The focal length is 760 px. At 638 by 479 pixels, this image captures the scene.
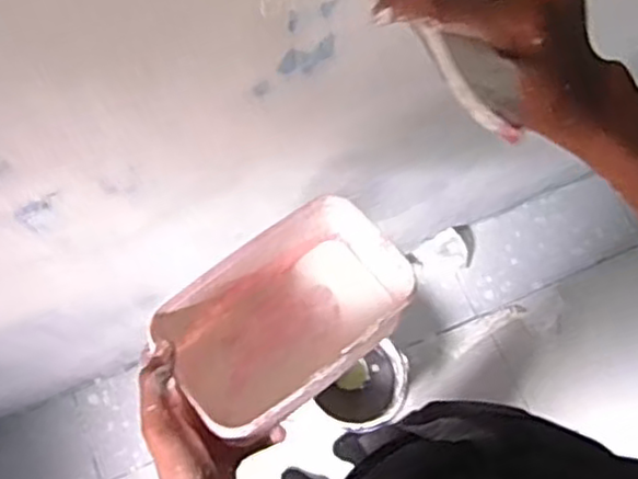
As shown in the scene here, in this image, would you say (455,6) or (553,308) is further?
(553,308)

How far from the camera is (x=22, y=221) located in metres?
0.668

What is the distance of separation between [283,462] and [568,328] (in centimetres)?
62.1

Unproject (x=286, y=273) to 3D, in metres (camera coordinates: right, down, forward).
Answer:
(-0.027, 0.028, 0.628)

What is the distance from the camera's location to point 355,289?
624mm

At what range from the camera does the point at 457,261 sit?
5.203 feet

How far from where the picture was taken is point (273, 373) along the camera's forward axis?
60.5 centimetres

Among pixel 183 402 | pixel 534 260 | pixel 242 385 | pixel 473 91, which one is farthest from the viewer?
pixel 534 260

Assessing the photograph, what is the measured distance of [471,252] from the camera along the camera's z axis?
1594mm

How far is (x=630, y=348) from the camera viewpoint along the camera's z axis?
1430 mm

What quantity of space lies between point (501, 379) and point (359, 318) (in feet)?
3.271

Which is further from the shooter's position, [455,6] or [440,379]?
[440,379]

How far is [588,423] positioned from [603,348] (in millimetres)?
153

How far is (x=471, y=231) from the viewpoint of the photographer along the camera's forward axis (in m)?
1.603

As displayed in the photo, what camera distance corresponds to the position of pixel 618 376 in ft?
4.745

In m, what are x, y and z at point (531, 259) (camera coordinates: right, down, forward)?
(0.458, 0.043, 1.628)

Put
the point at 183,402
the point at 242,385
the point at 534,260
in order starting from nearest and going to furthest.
the point at 183,402 < the point at 242,385 < the point at 534,260

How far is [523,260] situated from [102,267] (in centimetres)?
100.6

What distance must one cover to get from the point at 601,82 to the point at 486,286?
122.0 cm

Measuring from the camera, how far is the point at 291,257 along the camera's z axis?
0.624 meters

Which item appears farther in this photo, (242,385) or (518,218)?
(518,218)

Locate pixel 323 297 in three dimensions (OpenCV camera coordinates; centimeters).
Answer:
(0.4, 4.8, 62.6)

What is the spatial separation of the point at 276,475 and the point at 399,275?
0.986m
